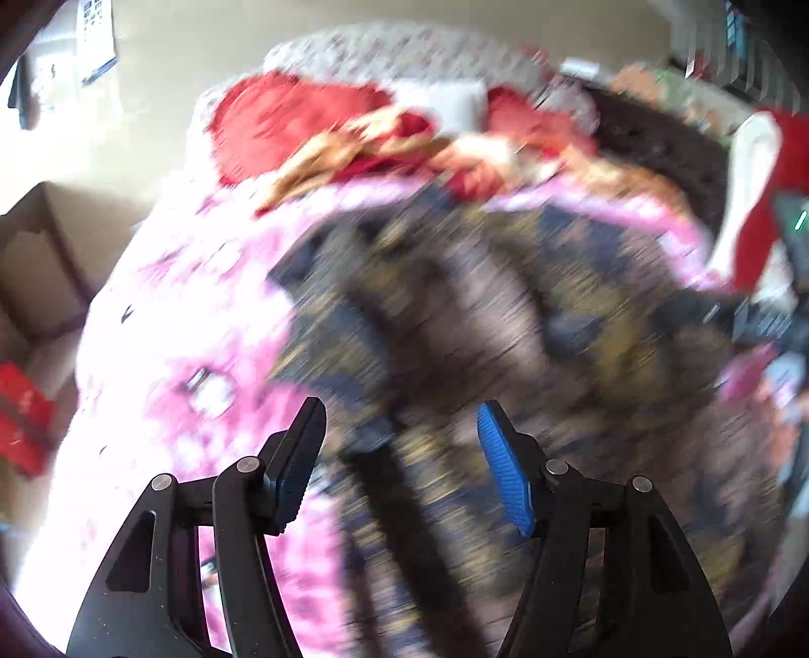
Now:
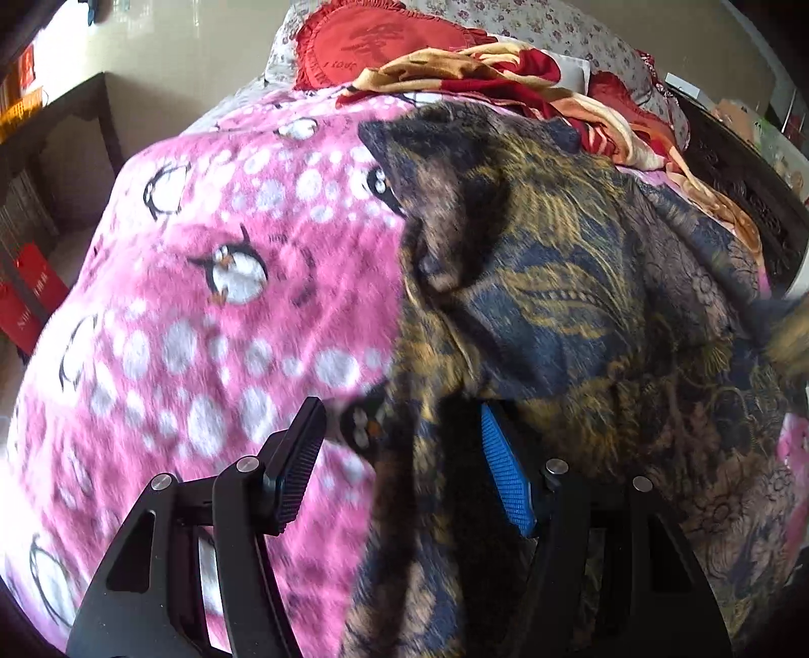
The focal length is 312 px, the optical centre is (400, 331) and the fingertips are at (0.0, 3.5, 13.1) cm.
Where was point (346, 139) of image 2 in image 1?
[264, 260]
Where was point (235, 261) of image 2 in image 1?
[204, 385]
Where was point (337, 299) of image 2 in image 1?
[286, 394]
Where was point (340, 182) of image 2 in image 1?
[268, 301]
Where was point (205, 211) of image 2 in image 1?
[174, 344]
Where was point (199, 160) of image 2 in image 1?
[156, 298]
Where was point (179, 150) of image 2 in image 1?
[138, 287]
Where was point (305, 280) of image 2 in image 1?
[261, 385]
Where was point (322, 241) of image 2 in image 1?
[266, 352]
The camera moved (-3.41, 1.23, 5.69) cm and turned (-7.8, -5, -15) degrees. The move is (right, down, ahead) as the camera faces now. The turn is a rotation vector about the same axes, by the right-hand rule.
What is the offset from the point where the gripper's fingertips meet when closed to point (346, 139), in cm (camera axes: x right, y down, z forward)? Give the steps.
In image 1: (264, 260)
Lens distortion: too large to triangulate
Estimated depth ≈ 18.1 cm
Right of the camera ≈ -3.7 cm
Down from the camera ≈ -13.0 cm
Offset = (right, down, depth) - fingertips = (-3.7, -13.0, 18.1) - (0.0, 3.5, 13.1) = (-3.7, -16.5, 5.0) cm
If I closed now, would that point be between the fingertips? no
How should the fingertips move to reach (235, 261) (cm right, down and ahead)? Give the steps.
In image 1: (204, 385)
Lens distortion: too large to triangulate
Estimated depth ≈ 14.4 cm
Right of the camera ≈ -8.6 cm
Down from the camera ≈ -3.6 cm
Offset = (right, down, depth) - fingertips = (-8.6, -3.6, 14.4) - (0.0, 3.5, 13.1) = (-8.6, -7.1, 1.3) cm
If I closed now, would that point be between the fingertips? no
